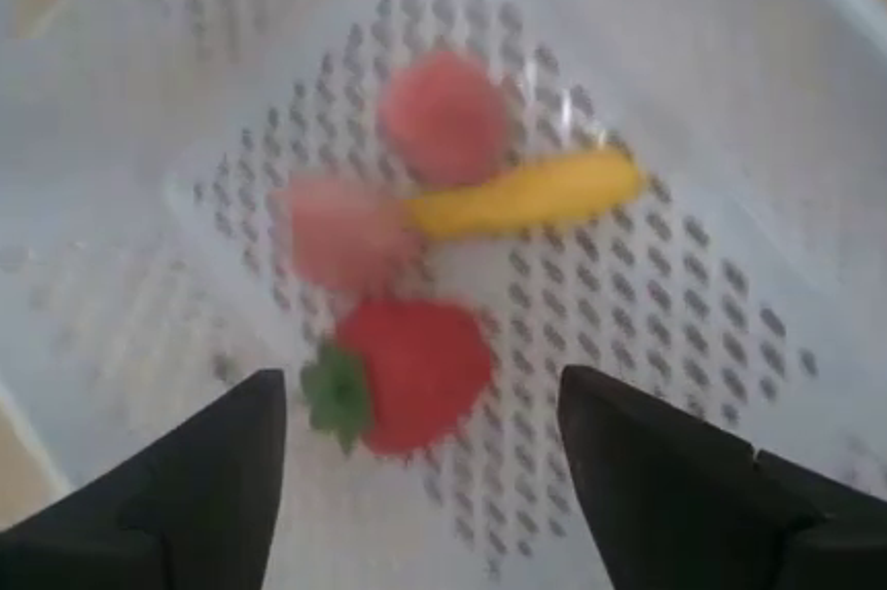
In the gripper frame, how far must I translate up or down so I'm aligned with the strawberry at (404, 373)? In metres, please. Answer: down: 0.022 metres
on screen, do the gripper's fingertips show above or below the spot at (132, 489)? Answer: above
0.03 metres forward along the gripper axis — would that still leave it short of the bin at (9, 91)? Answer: yes
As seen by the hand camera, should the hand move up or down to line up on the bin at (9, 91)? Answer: up
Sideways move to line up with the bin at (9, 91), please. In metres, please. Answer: left: 0.087 metres
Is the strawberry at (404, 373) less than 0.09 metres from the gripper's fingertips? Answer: yes
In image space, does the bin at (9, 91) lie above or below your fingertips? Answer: above
